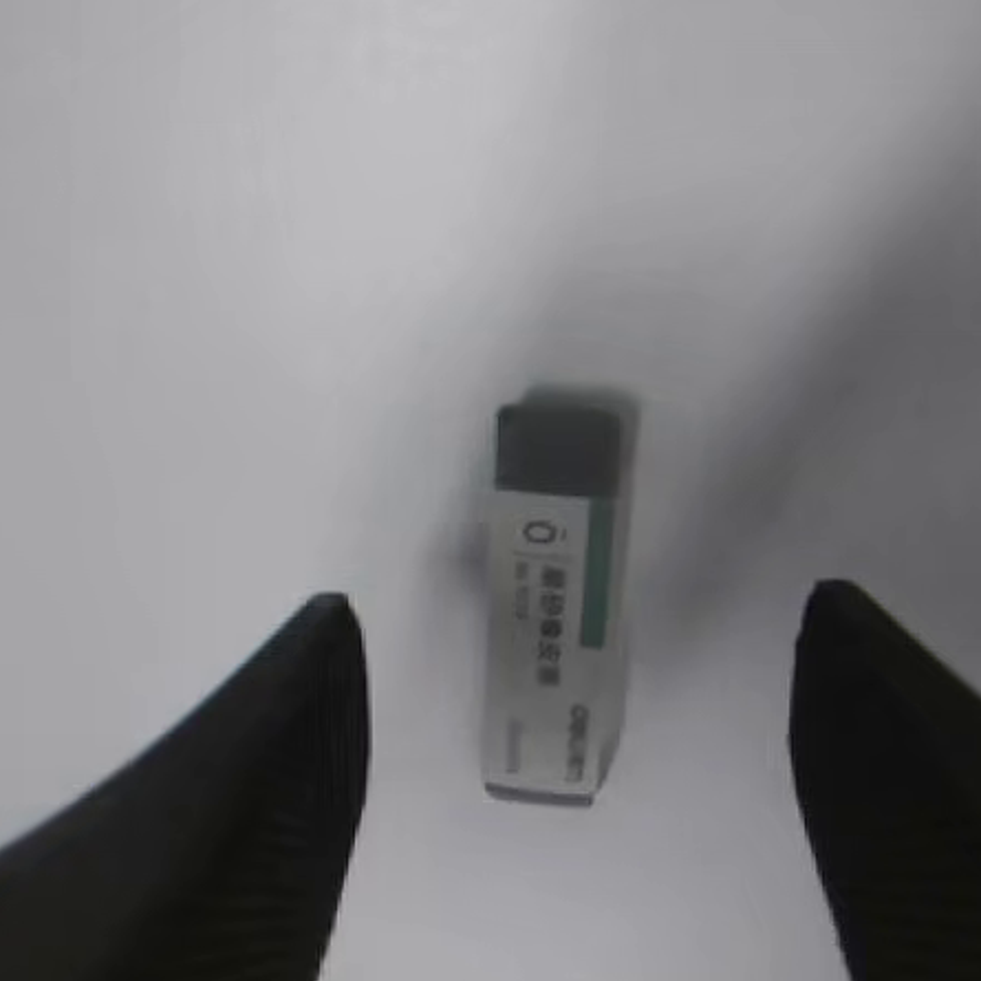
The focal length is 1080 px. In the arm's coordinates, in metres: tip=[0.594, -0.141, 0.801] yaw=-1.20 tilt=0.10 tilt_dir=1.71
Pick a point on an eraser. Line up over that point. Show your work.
Eraser: pixel (552, 620)
Where the gripper would land: (591, 607)
Offset right in the image ≈ -0.005 m
Offset up in the image ≈ -0.002 m
Image right, in the arm's axes = (cos(yaw), sin(yaw)) = (cos(-1.20), sin(-1.20)) = (0.362, -0.932)
Image up, in the arm's axes = (-sin(yaw), cos(yaw)) = (0.932, 0.362)
Move = offset right × image right + offset up × image up = -0.005 × (0.362, -0.932) + (-0.002) × (0.932, 0.362) = (-0.004, 0.004) m
New position = tip + move = (0.594, -0.141) + (-0.004, 0.004) = (0.590, -0.137) m
Length of the move = √((-0.004)² + 0.004²) = 0.006 m
Lined up to begin with (within 0.02 m)? 0.006 < 0.02, so yes
